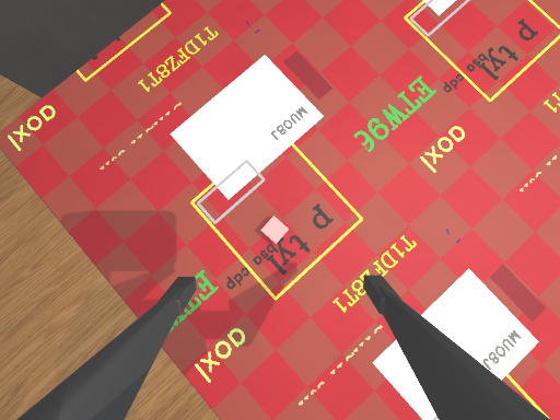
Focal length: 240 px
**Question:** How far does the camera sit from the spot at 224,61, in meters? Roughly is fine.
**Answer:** 0.27

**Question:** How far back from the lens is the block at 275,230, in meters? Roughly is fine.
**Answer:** 0.23

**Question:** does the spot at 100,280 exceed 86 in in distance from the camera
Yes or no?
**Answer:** no

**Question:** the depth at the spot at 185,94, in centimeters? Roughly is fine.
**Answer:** 26

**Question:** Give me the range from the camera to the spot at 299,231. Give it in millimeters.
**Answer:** 249

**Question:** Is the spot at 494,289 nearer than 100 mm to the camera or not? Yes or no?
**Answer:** no

